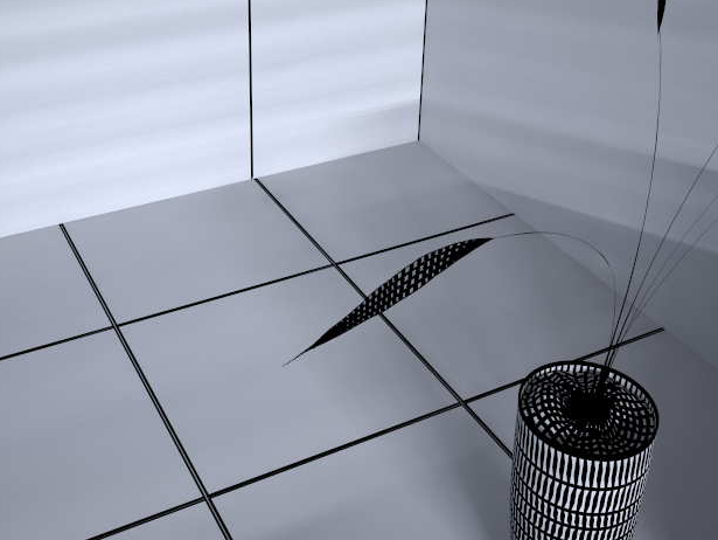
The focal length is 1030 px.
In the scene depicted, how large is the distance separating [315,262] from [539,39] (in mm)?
849

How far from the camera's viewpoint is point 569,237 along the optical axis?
285 centimetres

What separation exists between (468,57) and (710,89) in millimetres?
928

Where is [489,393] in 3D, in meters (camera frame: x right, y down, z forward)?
(0.29, 0.27, 2.40)

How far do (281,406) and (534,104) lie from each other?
3.61ft

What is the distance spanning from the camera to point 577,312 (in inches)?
105

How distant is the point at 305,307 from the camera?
8.64 ft

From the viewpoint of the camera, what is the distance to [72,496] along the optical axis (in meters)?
2.10

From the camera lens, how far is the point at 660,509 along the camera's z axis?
2.14m

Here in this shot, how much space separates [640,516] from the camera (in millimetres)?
2119

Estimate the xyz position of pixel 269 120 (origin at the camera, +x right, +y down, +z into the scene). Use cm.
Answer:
(-27, -45, 309)

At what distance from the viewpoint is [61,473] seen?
2148mm

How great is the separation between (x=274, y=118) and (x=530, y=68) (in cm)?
80

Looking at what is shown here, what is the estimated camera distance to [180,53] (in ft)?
9.26

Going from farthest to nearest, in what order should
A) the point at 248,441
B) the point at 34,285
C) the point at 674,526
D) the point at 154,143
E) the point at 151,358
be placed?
the point at 154,143
the point at 34,285
the point at 151,358
the point at 248,441
the point at 674,526

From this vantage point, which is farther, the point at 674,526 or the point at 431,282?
the point at 431,282

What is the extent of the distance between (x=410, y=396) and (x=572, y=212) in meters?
0.76

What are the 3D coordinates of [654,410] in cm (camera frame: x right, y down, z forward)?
(47, 22, 170)

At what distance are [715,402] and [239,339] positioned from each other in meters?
1.09

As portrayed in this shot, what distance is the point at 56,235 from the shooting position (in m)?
2.87

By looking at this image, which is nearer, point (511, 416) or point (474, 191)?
point (511, 416)

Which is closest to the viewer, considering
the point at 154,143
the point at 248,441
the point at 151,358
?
the point at 248,441

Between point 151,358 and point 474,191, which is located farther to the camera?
point 474,191
